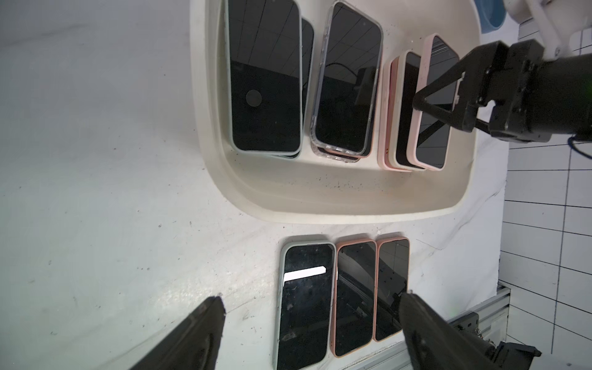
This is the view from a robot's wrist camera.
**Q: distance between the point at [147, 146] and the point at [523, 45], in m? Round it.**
0.31 m

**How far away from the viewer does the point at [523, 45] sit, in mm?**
154 mm

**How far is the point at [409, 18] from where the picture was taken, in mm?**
298 mm

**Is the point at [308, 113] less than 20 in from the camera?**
Yes

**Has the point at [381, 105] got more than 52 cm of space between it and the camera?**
No

